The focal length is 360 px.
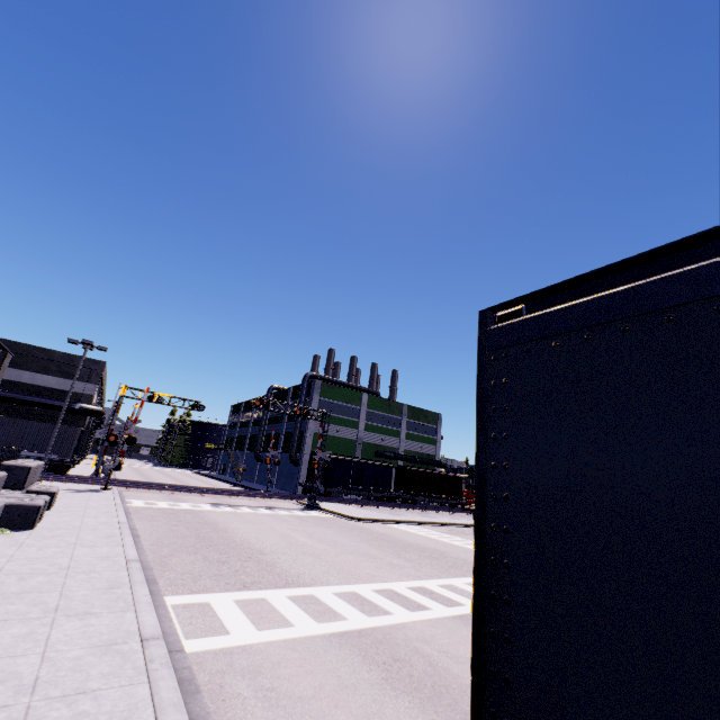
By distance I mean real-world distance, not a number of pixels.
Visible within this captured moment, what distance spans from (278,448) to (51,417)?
27210 mm

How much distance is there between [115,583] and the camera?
26.9 ft

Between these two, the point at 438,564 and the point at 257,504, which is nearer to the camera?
the point at 438,564

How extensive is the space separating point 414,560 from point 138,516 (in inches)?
543

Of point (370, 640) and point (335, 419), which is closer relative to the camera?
point (370, 640)

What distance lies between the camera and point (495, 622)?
1336mm

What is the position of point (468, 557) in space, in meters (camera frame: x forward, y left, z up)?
(18.38, -5.54, -10.08)

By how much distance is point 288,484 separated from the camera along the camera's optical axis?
48.1 meters

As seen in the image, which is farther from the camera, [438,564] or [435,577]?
[438,564]

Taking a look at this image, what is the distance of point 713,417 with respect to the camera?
100 cm

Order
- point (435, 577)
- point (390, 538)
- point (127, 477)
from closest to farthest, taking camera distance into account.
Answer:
point (435, 577), point (390, 538), point (127, 477)

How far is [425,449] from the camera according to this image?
58.9 metres

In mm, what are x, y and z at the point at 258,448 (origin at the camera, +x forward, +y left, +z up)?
(57719, 16324, -14159)

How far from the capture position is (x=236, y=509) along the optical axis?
25906mm

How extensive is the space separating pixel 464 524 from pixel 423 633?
92.1 feet

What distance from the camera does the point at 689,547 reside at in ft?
3.19

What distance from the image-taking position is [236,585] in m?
9.89

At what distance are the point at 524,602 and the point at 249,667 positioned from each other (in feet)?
22.3

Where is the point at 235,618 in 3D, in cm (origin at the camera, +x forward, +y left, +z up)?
(782, 270, -561)

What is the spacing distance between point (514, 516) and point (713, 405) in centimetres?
72

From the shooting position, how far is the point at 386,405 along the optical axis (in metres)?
56.0

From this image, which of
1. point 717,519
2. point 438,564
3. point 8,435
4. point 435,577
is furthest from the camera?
point 8,435

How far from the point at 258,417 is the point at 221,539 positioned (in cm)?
5157
